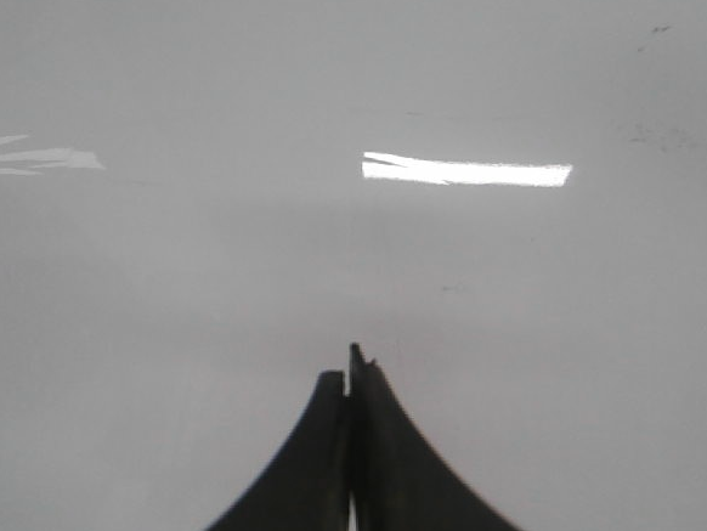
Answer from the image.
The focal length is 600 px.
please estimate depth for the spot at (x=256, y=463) 14.4 in
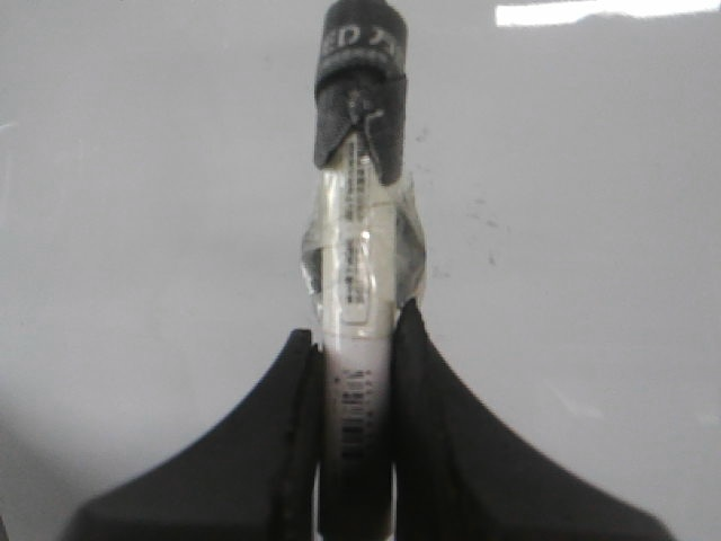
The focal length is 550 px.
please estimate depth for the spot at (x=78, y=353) 12.8 in
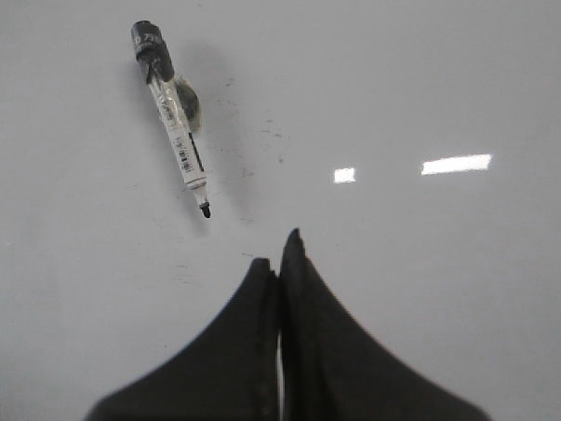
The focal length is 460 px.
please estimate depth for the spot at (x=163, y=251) 13.0 in
